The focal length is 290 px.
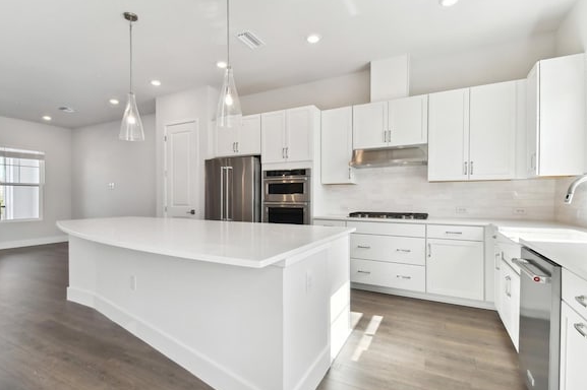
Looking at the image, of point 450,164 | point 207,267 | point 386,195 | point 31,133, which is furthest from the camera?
point 31,133

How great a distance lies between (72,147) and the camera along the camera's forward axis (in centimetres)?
732

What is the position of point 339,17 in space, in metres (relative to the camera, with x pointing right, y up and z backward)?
(0.44, 1.72, -2.77)

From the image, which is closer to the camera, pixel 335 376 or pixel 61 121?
pixel 335 376

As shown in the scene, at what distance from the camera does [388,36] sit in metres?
3.12

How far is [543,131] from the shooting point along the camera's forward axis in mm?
2632

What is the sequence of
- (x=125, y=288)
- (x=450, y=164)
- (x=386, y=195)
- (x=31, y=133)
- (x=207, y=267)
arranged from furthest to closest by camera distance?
1. (x=31, y=133)
2. (x=386, y=195)
3. (x=450, y=164)
4. (x=125, y=288)
5. (x=207, y=267)

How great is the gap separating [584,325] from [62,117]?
27.4ft

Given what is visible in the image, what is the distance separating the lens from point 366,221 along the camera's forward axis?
3477mm

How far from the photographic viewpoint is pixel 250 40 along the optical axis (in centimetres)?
311

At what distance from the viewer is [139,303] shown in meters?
2.35

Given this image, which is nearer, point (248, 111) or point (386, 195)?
point (386, 195)

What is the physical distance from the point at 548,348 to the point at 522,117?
8.02 ft

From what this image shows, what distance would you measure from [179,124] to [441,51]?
3.92 metres

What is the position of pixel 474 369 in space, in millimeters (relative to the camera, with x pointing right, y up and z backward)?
(1199, -1156, -1997)

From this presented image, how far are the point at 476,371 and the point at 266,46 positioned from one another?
3512 mm

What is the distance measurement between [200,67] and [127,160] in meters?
3.79

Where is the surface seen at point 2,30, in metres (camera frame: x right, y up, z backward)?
(-3.03, 1.71, -2.85)

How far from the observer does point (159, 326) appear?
2.18 metres

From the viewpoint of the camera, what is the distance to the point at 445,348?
88.4 inches

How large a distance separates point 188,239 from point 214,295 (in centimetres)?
38

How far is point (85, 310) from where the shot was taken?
2.88 meters

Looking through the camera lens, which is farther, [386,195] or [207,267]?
[386,195]
